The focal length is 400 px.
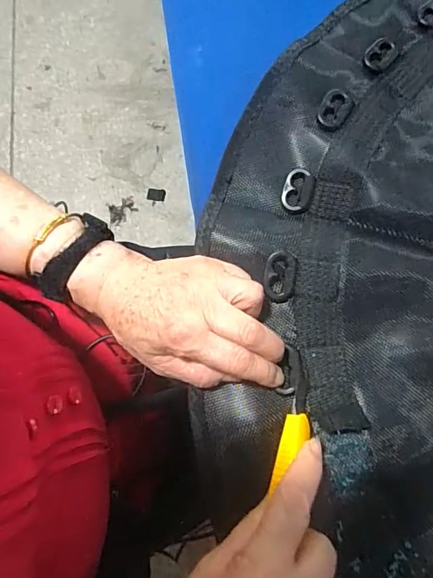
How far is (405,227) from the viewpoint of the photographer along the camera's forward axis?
334 millimetres

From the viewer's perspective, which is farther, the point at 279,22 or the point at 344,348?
the point at 279,22

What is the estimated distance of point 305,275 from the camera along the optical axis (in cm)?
32.8

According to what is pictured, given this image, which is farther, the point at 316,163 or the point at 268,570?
the point at 316,163

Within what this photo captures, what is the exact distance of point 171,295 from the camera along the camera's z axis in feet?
0.998

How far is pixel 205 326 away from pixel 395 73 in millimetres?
302

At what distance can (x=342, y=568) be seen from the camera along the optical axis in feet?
1.014

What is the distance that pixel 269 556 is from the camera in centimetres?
23.0

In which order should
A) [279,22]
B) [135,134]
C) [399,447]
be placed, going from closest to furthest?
[399,447]
[279,22]
[135,134]

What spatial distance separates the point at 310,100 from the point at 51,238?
9.89 inches

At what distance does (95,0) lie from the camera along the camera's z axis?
127.7 centimetres

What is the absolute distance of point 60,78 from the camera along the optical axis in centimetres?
122.8

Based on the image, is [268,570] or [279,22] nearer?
[268,570]

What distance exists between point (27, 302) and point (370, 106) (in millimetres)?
358

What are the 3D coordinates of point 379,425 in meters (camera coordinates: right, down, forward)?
(0.128, 0.105, 0.313)

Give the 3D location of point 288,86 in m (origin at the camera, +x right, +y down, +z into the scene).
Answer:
(0.066, -0.186, 0.347)

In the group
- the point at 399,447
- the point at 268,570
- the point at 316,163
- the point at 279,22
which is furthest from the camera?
the point at 279,22

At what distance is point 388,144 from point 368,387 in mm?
213

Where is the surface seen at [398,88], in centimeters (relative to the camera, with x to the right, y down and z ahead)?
(17.5, -19.2, 35.5)

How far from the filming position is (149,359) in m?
0.321

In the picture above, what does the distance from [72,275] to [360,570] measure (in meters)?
0.307

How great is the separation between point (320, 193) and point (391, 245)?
0.077 m

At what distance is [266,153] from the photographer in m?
0.352
